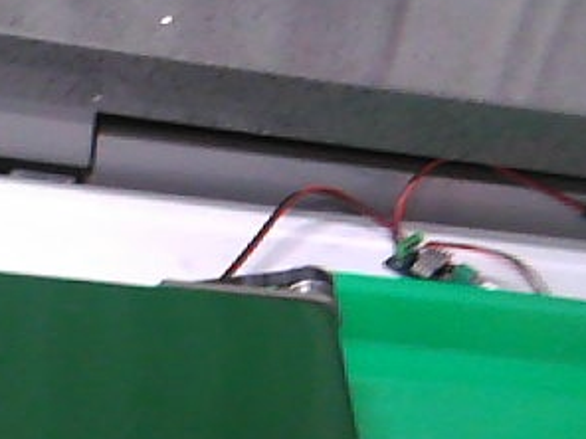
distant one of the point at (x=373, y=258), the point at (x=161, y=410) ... point at (x=373, y=258)
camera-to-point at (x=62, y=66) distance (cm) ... 52.8
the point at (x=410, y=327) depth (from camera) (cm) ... 50.1
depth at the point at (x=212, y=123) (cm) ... 55.4
